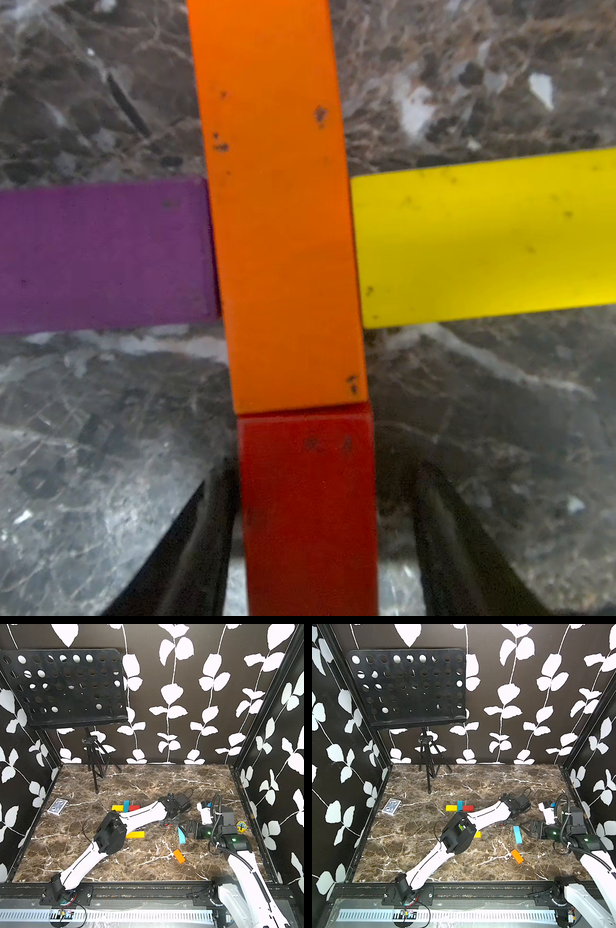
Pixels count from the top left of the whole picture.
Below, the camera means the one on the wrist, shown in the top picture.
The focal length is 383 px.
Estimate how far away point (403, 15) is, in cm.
9.0
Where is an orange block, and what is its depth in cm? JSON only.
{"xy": [276, 170], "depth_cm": 7.8}
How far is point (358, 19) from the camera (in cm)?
9.0
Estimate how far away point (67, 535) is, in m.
0.099
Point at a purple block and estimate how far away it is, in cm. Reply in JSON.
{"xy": [76, 256], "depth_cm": 8.0}
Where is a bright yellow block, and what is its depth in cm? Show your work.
Location: (504, 235)
Edges: (497, 161), (513, 314)
Size in pixels = √((513 - 497)² + (314 - 161)²) = 154 px
Physical size ≈ 3.0 cm
Depth = focal length × physical size / size in pixels = 383 × 3.0 / 154 = 7.5 cm
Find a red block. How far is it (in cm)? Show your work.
Location: (309, 512)
Edges: (241, 514), (376, 509)
Size in pixels = √((376 - 241)² + (514 - 509)²) = 135 px
Physical size ≈ 2.9 cm
Depth = focal length × physical size / size in pixels = 383 × 2.9 / 135 = 8.2 cm
